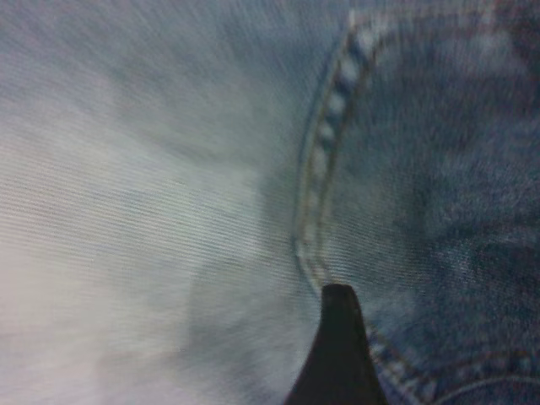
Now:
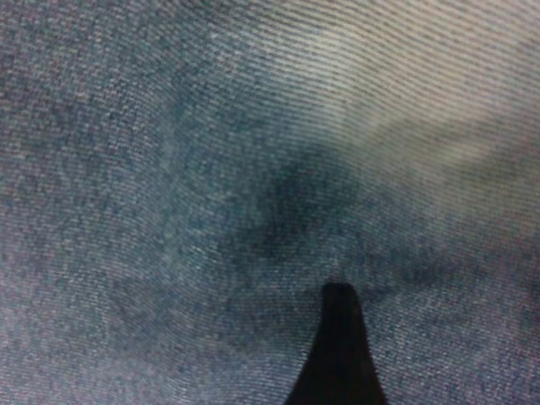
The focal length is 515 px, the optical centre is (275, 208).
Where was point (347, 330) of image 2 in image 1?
on the gripper
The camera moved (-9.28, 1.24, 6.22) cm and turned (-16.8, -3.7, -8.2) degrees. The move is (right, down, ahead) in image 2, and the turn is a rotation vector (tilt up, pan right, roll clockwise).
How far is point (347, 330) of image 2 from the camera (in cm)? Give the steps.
In image 1: it moves with the camera, so can't triangulate
Depth ≈ 10.3 cm
